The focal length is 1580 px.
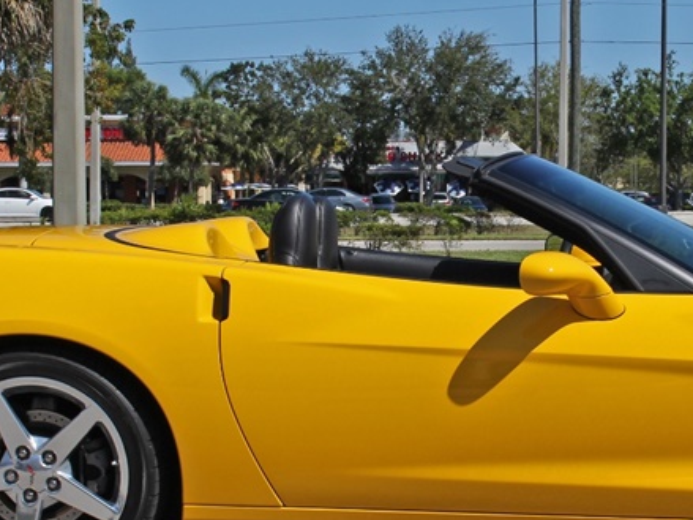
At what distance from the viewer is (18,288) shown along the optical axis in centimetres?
454

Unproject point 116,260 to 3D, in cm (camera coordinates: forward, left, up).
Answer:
(457, 65, 0)

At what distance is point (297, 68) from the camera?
2942 inches

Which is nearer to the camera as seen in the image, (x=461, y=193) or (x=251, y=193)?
(x=461, y=193)

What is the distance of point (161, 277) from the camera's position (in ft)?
14.8

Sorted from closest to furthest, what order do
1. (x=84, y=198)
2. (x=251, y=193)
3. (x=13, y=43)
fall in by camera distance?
1. (x=84, y=198)
2. (x=13, y=43)
3. (x=251, y=193)

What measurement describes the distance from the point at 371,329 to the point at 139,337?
0.64m

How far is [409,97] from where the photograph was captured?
227ft

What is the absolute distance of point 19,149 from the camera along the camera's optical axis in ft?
149

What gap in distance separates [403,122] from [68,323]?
6671 centimetres

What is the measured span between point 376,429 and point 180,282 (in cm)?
69

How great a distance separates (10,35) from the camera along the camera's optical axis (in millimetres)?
28313

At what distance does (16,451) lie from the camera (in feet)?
14.8

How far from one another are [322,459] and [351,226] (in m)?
26.3

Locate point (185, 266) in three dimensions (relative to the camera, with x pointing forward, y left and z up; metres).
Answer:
(4.54, 0.45, -0.02)

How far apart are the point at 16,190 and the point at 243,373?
55.5 m

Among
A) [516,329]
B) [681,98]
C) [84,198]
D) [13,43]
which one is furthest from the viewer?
[681,98]

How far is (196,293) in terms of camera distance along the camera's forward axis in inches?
176

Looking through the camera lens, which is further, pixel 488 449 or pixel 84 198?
pixel 84 198

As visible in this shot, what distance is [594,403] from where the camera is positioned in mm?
4237

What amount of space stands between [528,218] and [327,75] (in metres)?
69.2

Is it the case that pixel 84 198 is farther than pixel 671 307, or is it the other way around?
pixel 84 198

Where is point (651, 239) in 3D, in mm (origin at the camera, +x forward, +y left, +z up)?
(4566, -888, 62)
